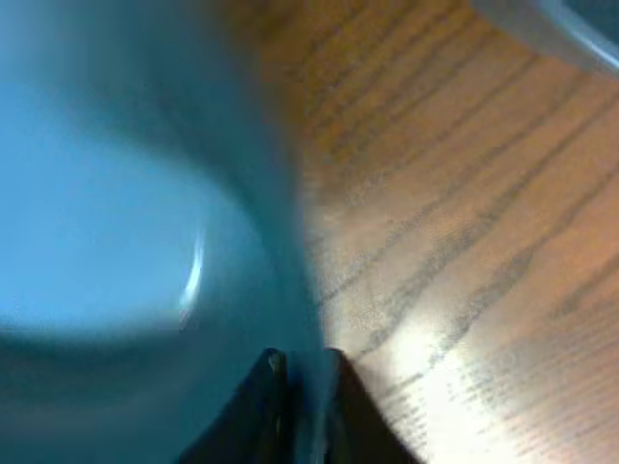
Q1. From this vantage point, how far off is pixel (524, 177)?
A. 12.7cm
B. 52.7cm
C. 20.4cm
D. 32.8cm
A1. A.

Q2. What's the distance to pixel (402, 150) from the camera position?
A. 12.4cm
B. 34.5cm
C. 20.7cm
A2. A.

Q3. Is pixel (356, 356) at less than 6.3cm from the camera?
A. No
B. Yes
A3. A.

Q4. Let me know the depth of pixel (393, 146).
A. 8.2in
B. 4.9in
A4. B.

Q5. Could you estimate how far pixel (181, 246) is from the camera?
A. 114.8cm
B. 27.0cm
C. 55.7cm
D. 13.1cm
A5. D.

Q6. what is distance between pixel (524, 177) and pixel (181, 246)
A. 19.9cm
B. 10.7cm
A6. B.

